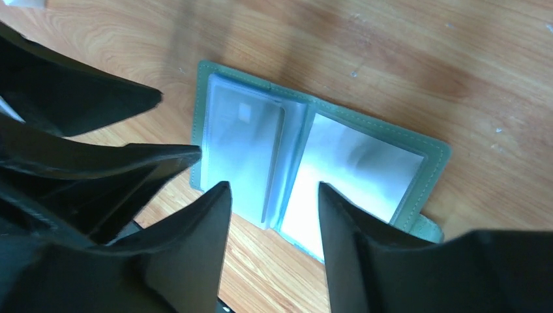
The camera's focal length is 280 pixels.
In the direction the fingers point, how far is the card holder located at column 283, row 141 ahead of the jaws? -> About 3.1 centimetres.
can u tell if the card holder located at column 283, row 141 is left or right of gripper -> Right.
